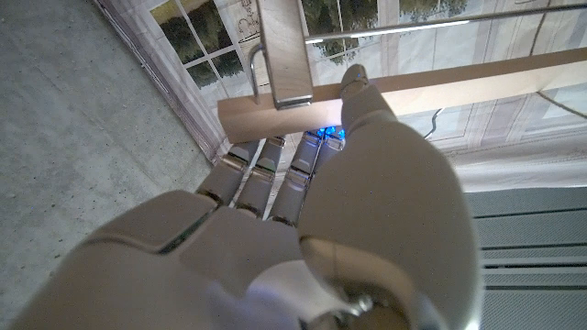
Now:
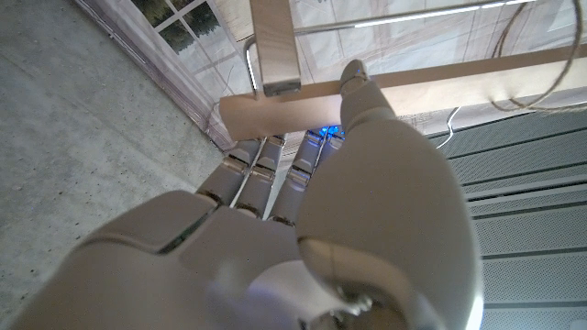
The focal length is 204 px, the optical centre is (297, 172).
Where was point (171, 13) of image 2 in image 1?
[202, 55]
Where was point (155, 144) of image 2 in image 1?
[160, 167]
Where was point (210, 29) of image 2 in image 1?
[234, 73]
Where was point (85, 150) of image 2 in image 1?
[90, 165]
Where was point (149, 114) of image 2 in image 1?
[160, 137]
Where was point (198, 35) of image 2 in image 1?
[222, 76]
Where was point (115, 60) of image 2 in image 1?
[140, 86]
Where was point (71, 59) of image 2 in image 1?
[100, 80]
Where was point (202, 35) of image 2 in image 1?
[225, 76]
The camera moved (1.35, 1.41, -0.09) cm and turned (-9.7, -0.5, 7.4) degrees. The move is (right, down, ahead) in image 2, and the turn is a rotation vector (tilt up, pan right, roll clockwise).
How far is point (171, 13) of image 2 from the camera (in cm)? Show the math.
Match in image 1: (202, 55)
Lens distortion: small, but non-square pixels can throw off triangulation
Estimated depth ≈ 49.4 cm
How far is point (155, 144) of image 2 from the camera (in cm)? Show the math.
Match in image 1: (160, 167)
Lens distortion: small
Without the rotation = (160, 167) rotated by (9.7, 0.5, -7.4) degrees = (159, 150)
Shift in y = 150 - 144 = 6 px, too small to triangulate
Estimated depth ≈ 65.3 cm
